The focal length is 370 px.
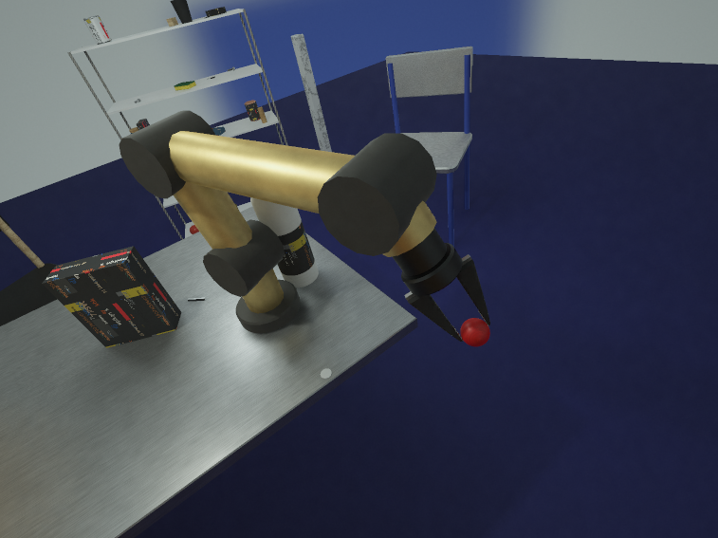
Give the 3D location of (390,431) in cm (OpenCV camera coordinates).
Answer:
(10.8, 55.4, 124.9)

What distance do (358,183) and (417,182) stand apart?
0.08 meters

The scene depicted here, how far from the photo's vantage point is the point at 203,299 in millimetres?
917

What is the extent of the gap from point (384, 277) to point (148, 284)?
3.980 ft

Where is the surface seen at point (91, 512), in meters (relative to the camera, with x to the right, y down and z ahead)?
(-0.415, 0.378, 0.571)

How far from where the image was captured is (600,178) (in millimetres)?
2163

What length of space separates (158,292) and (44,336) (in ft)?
1.26

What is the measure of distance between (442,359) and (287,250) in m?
0.87

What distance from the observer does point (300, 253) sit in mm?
836

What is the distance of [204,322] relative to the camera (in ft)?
2.82

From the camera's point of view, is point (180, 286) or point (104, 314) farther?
point (180, 286)

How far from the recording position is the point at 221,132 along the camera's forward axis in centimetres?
225.8

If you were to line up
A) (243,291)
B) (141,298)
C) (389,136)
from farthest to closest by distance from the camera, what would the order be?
(141,298)
(243,291)
(389,136)

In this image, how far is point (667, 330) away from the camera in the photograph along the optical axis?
134.0 centimetres

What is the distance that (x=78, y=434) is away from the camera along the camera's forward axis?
687mm

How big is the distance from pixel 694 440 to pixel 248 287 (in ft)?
4.35

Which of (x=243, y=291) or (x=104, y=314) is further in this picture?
(x=104, y=314)

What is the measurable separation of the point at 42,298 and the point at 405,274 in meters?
1.61

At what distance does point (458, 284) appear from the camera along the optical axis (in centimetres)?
172.0

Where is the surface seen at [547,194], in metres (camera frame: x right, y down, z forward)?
(1.113, -0.442, 2.146)

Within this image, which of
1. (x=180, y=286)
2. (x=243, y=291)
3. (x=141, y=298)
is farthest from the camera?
(x=180, y=286)

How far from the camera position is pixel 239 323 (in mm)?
835
